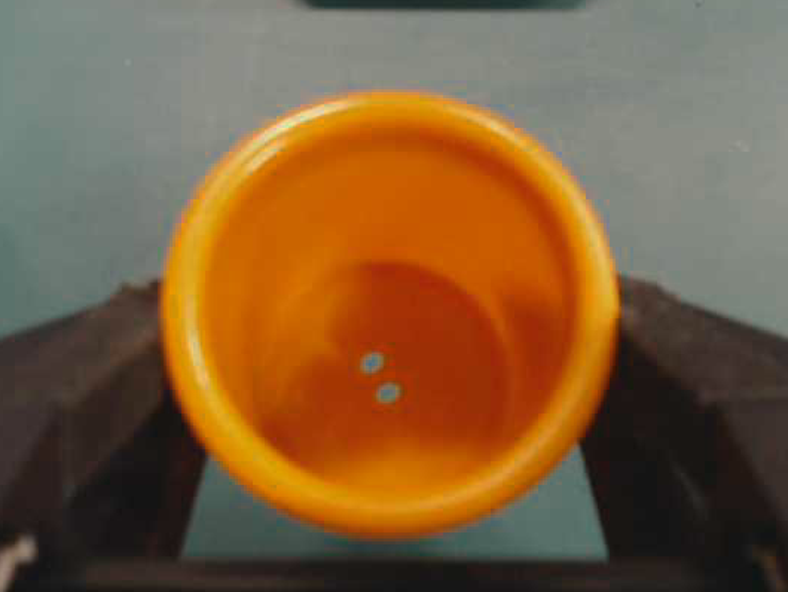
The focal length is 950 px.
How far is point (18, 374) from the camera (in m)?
0.090
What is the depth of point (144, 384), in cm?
10.6
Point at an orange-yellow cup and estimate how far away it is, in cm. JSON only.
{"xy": [391, 314], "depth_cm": 15.6}
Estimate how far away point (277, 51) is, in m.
0.244
